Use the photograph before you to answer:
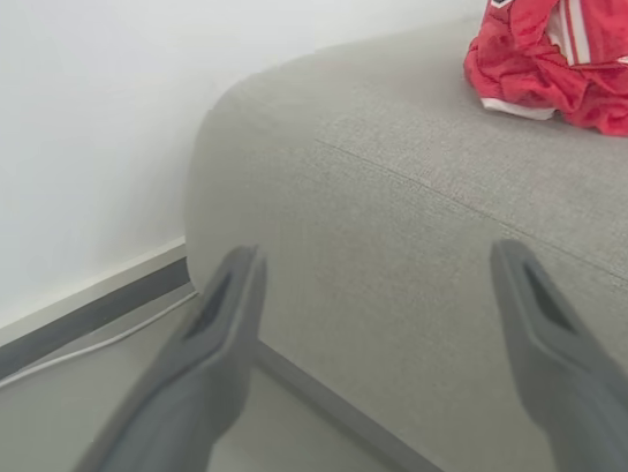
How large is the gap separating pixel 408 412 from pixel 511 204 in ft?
0.623

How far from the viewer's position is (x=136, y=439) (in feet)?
0.237

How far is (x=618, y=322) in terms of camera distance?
32.0 centimetres

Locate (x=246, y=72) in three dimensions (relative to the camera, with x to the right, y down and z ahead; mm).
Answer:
(-86, -215, 746)

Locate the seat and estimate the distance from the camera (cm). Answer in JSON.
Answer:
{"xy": [574, 239], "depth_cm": 34.6}

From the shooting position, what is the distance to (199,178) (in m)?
0.556

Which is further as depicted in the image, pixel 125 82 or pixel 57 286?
pixel 57 286

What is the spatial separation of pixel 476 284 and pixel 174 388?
31.9 cm

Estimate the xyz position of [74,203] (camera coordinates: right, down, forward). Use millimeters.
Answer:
(-263, -37, 662)

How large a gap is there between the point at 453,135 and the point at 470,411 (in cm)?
20.8

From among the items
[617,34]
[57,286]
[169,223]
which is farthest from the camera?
[169,223]

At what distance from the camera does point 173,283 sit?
814mm

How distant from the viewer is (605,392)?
7.0 cm

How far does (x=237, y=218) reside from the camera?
52.6 cm

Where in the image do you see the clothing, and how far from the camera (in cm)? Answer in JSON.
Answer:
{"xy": [574, 7], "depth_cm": 38.0}

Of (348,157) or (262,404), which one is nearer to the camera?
(348,157)

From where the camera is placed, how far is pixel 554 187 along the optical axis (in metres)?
0.373

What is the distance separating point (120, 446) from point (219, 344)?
0.019m

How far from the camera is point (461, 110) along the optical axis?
1.484 feet
